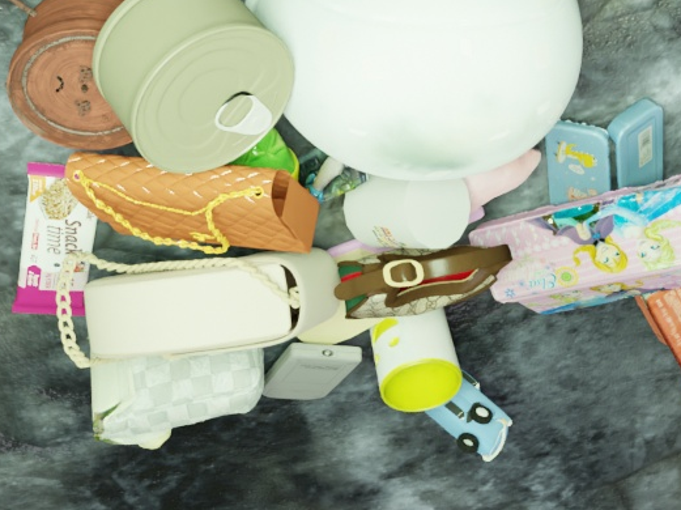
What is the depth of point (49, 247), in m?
1.093
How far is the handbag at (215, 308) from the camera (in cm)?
105.8
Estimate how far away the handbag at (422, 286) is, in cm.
107.1
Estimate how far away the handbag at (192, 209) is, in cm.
94.8
